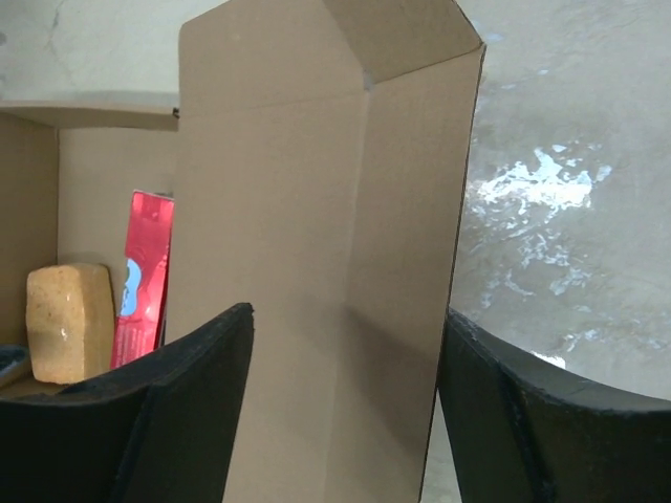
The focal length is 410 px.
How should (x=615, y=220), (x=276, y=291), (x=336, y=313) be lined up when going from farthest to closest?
(x=615, y=220)
(x=276, y=291)
(x=336, y=313)

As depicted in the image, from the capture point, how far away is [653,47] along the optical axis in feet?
0.85

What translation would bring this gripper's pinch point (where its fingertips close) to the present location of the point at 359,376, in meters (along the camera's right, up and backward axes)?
(0.007, -0.030, -0.016)

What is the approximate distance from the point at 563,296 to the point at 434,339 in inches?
7.67

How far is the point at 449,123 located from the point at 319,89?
0.228 feet

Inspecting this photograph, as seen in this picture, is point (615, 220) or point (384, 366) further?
point (615, 220)

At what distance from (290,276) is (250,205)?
5.0 cm

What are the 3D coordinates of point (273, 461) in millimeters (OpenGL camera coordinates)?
(-37, -106, -213)

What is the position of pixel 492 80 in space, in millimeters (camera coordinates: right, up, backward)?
(104, 124, -286)

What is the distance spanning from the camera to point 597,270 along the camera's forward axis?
27.9 centimetres

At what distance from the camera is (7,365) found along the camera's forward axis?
0.32 m

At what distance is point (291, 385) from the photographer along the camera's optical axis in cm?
19.8

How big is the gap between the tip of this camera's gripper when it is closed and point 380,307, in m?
0.02

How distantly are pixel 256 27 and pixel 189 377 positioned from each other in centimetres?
18.4

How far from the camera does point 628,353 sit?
278 mm

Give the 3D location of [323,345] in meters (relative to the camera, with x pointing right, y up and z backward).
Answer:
(-0.009, -0.038, -0.182)

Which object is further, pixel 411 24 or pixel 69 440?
pixel 411 24

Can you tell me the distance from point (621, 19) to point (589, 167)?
0.09 metres

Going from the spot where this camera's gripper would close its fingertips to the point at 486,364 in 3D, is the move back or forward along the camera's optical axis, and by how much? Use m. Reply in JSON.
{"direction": "back", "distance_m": 0.062}

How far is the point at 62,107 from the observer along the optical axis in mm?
323

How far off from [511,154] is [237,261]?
200 mm

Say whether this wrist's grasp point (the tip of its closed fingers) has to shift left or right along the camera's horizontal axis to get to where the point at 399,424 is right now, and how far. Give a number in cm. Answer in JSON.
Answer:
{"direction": "right", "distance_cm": 2.2}

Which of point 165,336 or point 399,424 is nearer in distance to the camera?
point 399,424

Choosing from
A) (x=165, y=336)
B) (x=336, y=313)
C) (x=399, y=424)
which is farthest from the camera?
(x=165, y=336)

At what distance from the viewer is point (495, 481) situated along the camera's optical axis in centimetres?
8.3

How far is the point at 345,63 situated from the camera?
162mm

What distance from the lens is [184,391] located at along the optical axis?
0.08 metres
